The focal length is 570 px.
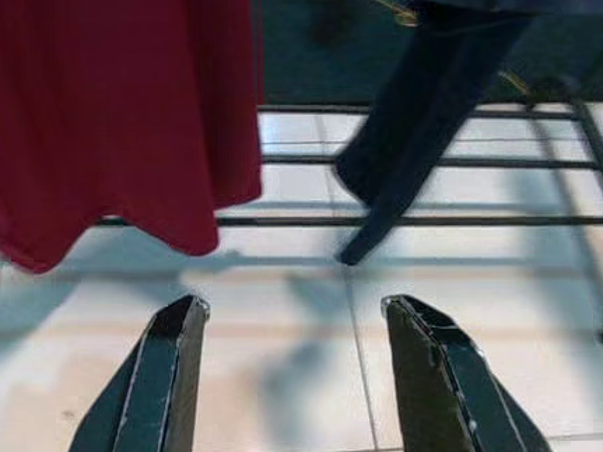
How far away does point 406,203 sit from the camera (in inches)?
23.07

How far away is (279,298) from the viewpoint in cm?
86.6

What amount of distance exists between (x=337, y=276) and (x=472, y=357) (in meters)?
0.816

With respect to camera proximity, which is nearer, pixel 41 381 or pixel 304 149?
pixel 41 381

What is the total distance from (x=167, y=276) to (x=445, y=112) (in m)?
0.519

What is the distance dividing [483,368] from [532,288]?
924mm

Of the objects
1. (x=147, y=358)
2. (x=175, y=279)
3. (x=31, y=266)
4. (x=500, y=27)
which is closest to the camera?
(x=147, y=358)

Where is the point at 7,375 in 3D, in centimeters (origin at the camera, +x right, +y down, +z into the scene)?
(-41.0, 20.9, 75.7)

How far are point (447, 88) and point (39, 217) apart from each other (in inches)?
16.65

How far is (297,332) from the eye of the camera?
0.843 m

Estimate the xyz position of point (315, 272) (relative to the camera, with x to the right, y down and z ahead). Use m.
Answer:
(0.022, 0.072, 0.898)

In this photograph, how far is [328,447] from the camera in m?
0.770

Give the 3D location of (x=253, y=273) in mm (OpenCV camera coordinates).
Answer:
(-74, 74, 883)

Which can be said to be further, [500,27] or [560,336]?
[560,336]

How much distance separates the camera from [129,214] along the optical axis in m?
0.637

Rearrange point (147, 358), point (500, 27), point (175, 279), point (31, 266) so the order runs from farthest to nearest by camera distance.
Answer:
point (175, 279)
point (31, 266)
point (500, 27)
point (147, 358)

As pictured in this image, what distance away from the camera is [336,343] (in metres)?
0.843

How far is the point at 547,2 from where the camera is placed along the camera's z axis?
417mm

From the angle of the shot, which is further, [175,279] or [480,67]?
[175,279]

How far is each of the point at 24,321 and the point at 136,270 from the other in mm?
177

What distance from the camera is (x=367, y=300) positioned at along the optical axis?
2.905 feet

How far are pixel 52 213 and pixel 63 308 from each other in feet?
0.908

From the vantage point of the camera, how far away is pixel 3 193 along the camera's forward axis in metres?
0.519
